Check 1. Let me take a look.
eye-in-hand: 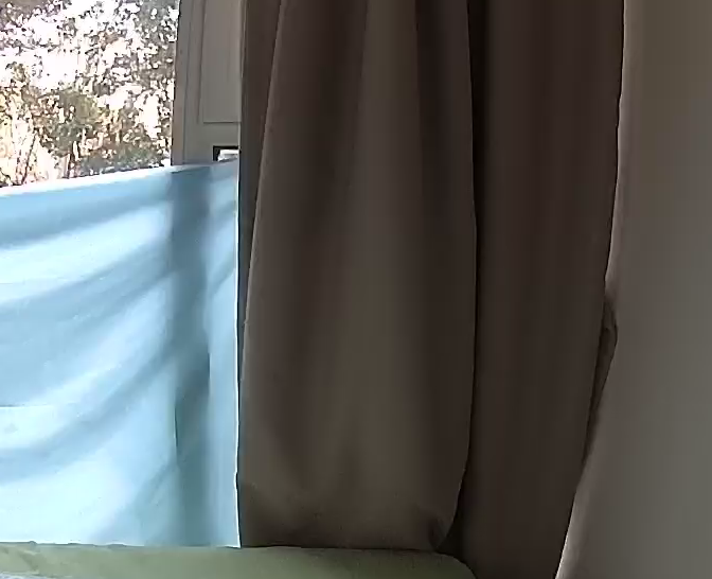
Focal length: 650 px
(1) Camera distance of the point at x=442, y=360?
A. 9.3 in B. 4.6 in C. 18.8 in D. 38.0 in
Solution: D. 38.0 in
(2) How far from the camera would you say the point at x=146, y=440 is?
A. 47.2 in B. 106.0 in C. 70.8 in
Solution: A. 47.2 in
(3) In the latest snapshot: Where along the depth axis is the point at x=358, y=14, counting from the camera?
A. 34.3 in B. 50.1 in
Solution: A. 34.3 in
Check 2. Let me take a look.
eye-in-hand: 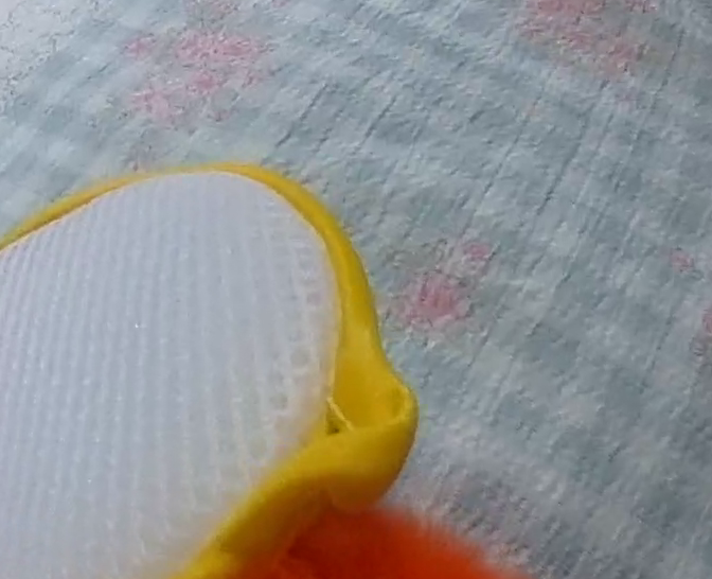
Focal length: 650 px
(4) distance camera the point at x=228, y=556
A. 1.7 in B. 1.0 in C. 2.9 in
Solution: C. 2.9 in
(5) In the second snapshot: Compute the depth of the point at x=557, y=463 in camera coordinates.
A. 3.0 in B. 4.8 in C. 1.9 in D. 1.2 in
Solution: B. 4.8 in
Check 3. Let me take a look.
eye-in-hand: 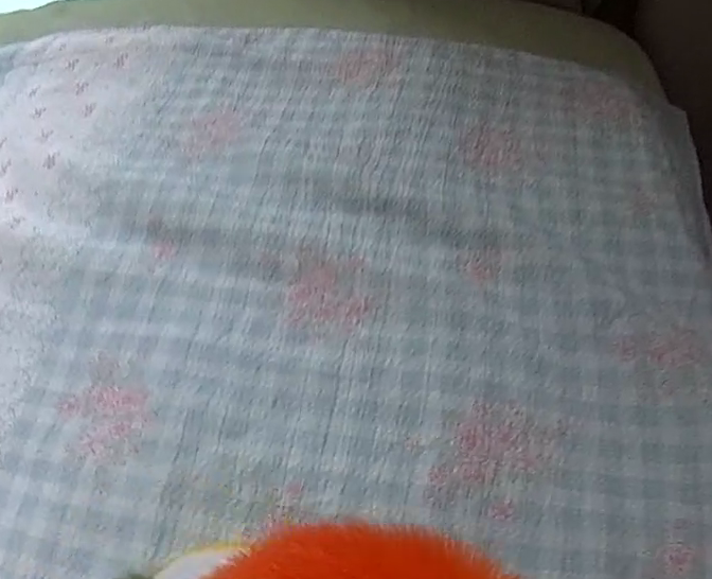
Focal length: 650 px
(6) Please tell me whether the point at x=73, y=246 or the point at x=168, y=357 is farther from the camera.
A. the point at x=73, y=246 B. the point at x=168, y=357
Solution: A. the point at x=73, y=246
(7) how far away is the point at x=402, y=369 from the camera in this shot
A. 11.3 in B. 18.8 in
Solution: A. 11.3 in
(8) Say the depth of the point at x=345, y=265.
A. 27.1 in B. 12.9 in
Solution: B. 12.9 in
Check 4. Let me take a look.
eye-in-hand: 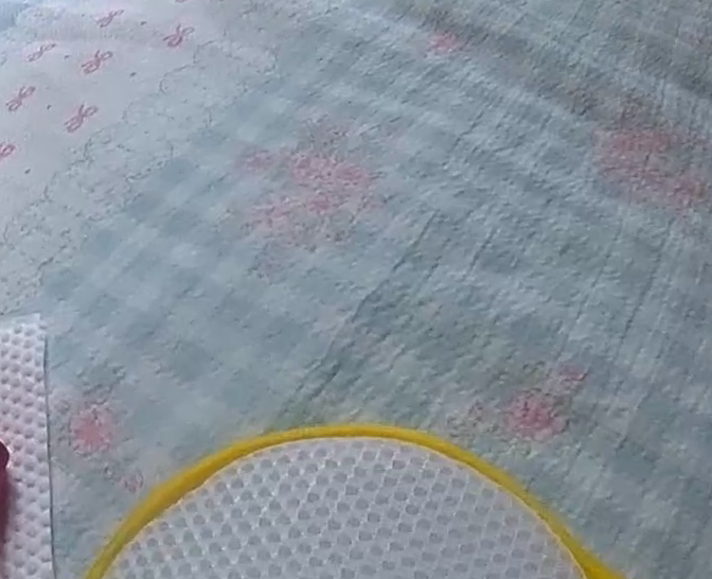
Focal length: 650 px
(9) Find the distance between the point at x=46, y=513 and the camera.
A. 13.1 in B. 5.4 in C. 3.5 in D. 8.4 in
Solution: B. 5.4 in
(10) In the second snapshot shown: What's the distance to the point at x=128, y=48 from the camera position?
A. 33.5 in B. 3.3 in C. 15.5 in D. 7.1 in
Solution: D. 7.1 in
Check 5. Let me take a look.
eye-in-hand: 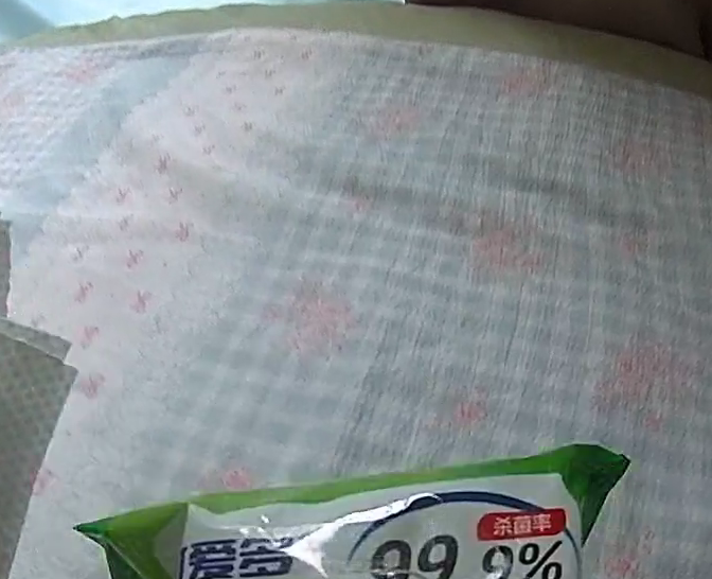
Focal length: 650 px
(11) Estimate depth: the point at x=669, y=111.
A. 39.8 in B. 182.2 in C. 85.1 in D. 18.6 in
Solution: D. 18.6 in
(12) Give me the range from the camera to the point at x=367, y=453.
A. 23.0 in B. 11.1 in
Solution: B. 11.1 in
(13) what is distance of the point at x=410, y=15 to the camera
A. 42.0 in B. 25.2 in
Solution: B. 25.2 in
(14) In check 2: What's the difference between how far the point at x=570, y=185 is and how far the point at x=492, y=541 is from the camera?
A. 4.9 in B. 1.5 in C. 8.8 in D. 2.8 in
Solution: B. 1.5 in
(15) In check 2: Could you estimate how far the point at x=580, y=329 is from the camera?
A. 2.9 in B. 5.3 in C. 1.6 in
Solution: B. 5.3 in
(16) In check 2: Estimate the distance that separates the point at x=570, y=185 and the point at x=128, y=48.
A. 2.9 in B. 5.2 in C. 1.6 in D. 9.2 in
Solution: B. 5.2 in
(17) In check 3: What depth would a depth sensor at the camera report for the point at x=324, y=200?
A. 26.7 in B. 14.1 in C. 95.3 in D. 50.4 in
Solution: B. 14.1 in
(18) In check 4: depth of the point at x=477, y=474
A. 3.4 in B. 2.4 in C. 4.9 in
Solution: C. 4.9 in
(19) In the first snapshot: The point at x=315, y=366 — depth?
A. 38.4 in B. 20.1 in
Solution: A. 38.4 in
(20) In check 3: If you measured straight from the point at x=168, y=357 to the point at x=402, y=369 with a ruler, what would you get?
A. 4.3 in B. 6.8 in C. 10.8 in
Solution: A. 4.3 in
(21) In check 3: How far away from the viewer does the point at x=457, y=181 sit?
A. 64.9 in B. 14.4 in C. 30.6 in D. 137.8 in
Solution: B. 14.4 in
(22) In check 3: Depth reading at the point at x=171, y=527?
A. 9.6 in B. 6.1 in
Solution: A. 9.6 in
